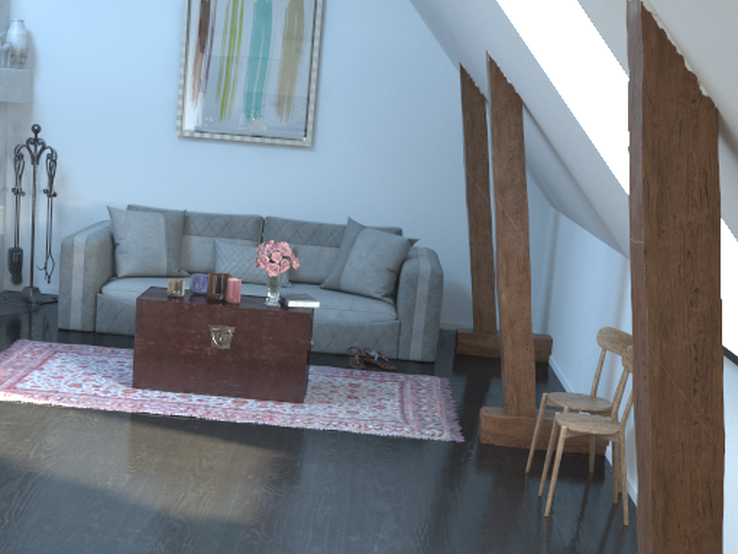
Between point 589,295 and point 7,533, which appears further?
point 589,295

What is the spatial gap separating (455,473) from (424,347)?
2.40 m

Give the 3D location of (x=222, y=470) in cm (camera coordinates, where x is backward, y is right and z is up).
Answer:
(-546, -63, -83)

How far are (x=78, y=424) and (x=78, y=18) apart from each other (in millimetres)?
4080

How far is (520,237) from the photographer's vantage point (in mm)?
6155

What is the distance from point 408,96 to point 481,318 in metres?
1.75

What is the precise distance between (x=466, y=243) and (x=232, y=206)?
5.60 feet

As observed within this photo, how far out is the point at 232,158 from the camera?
9.24 m

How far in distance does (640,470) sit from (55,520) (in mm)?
2638

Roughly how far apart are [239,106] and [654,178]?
22.5ft

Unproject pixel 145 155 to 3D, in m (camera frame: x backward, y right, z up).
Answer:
(-9.24, -1.61, 0.87)

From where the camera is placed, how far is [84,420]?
6053mm

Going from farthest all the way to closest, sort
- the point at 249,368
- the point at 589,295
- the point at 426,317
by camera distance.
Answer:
the point at 426,317
the point at 589,295
the point at 249,368

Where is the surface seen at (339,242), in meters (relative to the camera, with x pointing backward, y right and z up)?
(-8.65, -0.20, 0.23)

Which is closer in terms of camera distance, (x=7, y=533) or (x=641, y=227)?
(x=641, y=227)

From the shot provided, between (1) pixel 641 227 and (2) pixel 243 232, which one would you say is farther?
(2) pixel 243 232

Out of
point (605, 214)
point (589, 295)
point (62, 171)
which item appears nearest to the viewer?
point (605, 214)

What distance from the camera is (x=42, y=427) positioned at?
587 cm

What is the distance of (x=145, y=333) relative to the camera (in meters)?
6.71

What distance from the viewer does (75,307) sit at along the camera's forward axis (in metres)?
8.08

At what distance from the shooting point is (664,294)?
8.44ft

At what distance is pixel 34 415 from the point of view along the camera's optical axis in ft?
19.8

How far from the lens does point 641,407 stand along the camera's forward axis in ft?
8.77
